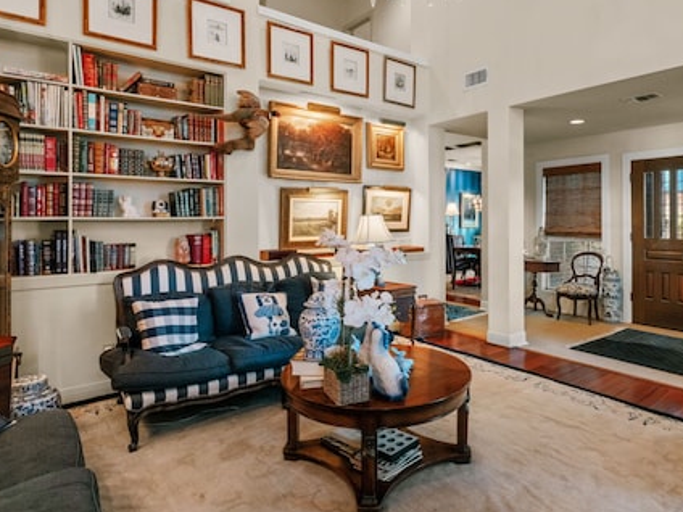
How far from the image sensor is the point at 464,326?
5.76 metres

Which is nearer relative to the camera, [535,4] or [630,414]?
[630,414]

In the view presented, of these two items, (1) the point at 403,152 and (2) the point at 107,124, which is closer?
(2) the point at 107,124

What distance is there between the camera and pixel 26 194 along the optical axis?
3553 mm

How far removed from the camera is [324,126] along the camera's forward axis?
16.3ft

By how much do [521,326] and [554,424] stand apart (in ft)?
6.54

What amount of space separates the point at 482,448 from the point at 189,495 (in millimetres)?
1538

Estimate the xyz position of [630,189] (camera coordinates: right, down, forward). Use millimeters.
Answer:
(3767, -869, 5613)

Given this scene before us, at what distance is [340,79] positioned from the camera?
4953mm

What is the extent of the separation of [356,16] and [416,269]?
440 cm

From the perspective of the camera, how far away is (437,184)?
5.76m

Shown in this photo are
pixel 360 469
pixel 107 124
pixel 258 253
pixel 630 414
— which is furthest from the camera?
pixel 258 253

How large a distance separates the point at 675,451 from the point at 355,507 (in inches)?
72.6

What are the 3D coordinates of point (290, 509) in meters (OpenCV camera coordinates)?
(-0.21, 1.13, 2.24)

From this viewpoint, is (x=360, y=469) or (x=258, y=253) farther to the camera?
(x=258, y=253)

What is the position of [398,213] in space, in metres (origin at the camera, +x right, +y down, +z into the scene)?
(0.72, -0.53, 5.64)

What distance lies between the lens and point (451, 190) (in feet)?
39.2

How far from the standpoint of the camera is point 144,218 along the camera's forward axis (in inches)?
156

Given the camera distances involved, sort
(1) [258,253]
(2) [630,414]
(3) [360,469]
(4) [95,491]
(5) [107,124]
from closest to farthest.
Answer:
1. (4) [95,491]
2. (3) [360,469]
3. (2) [630,414]
4. (5) [107,124]
5. (1) [258,253]

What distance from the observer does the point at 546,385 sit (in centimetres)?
363

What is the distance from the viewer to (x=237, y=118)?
413 cm

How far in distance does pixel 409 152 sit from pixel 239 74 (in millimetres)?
2298

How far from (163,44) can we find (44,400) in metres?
2.74
